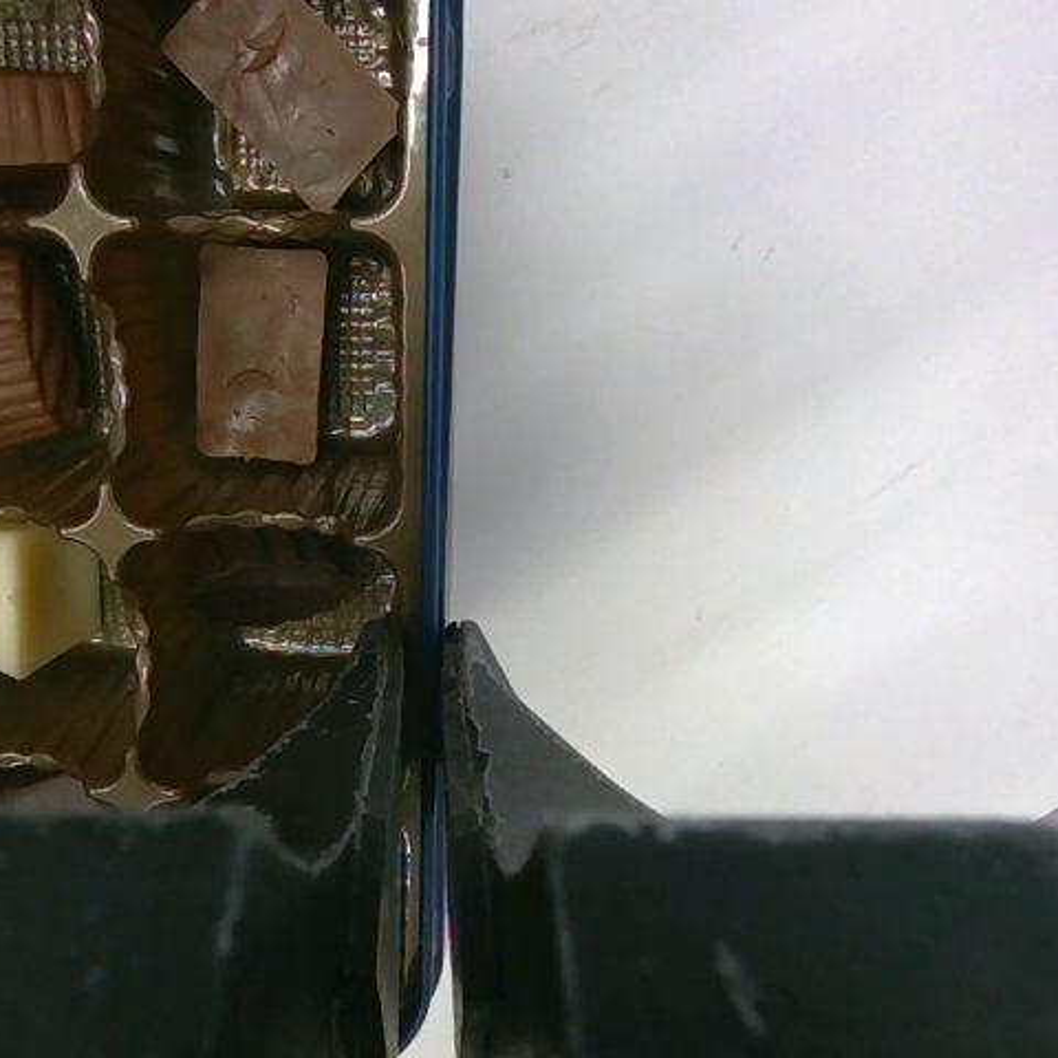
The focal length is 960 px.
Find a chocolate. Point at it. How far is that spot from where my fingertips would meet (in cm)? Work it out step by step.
Where the fingertips would meet: at (425, 640), depth ≈ 15.0 cm
Chocolate: at (263, 285), depth ≈ 15.7 cm
Forward = object depth − fingertip depth = 15.7 − 15.0 = 0.7 cm
Right of the fingertips ≈ -2.7 cm
Down from the fingertips ≈ -5.7 cm
Distance = √(forward² + right² + down²) = √(0.7² + (-2.7)² + (-5.7)²) = 6.3 cm
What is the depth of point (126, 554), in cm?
15.0
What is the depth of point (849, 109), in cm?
25.8
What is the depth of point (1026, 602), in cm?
33.3
